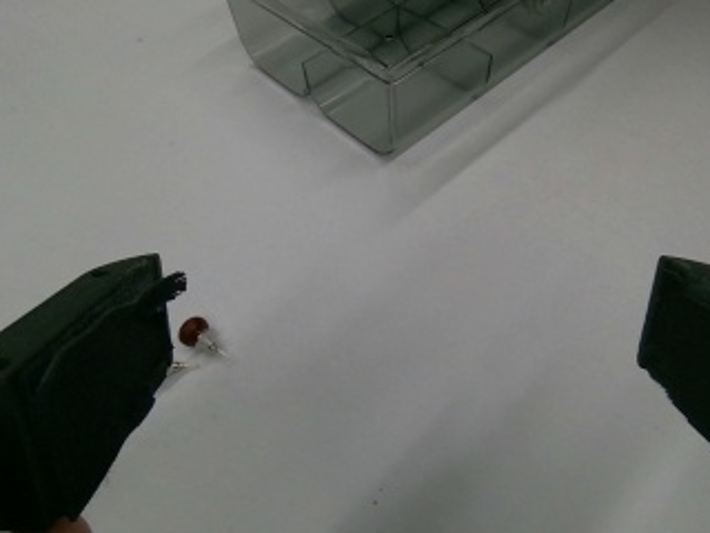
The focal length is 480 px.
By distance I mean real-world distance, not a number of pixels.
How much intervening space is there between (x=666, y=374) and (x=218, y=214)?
179mm

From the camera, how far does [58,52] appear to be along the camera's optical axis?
0.298 m

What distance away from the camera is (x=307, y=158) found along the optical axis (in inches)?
8.91

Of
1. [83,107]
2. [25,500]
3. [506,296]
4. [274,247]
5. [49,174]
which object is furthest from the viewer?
[83,107]

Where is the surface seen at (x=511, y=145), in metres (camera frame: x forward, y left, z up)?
(0.217, -0.072, 0.055)

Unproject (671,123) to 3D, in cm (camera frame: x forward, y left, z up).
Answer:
(21.5, -14.5, 6.6)

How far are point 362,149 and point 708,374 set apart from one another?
176mm

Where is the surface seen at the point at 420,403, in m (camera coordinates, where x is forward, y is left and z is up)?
(0.160, -0.022, -0.046)

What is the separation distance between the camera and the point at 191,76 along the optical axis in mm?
271

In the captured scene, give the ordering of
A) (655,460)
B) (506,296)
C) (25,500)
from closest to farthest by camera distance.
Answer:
(25,500), (655,460), (506,296)

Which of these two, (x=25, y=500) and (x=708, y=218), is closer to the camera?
(x=25, y=500)

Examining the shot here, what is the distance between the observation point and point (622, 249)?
0.183 metres

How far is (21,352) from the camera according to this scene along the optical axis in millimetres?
61

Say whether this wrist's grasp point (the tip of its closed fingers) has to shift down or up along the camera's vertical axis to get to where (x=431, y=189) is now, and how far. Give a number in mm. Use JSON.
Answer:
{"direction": "up", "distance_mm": 35}

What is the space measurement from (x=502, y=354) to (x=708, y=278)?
95mm

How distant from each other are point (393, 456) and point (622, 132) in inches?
6.92

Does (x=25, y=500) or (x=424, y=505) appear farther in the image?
(x=424, y=505)

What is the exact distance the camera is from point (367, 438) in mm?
156

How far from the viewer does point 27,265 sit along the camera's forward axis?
209 millimetres

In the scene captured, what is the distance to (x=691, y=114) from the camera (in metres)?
0.217

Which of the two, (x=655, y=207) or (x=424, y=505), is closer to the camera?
(x=424, y=505)

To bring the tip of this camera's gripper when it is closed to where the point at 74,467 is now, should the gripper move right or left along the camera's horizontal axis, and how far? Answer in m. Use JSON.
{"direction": "left", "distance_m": 0.052}

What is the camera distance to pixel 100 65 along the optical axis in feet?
0.937

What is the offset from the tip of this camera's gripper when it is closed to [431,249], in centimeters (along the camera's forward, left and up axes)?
(8.1, -1.7, 0.9)

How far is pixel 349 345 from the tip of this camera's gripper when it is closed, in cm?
7.0

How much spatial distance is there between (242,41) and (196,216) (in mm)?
113

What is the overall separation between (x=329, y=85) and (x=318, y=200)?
2.46 inches
